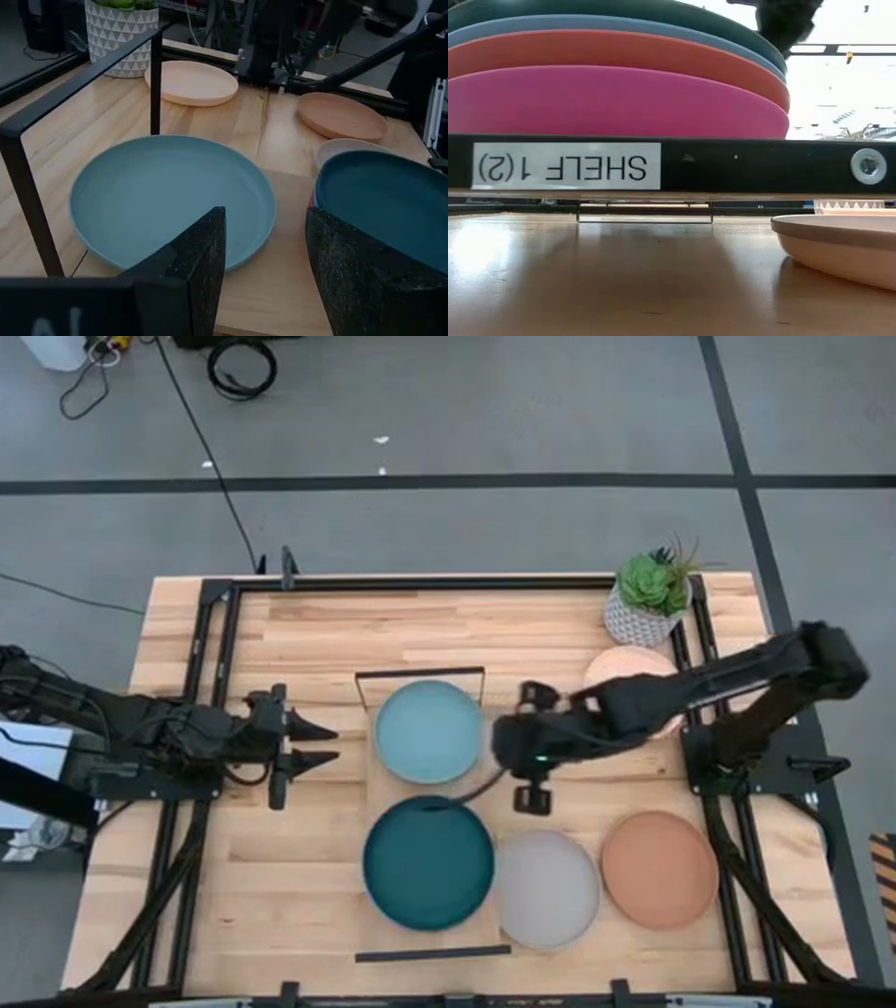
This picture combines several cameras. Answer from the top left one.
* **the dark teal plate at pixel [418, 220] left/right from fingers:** 17 centimeters to the right
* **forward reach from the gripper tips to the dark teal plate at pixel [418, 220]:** 17 centimeters
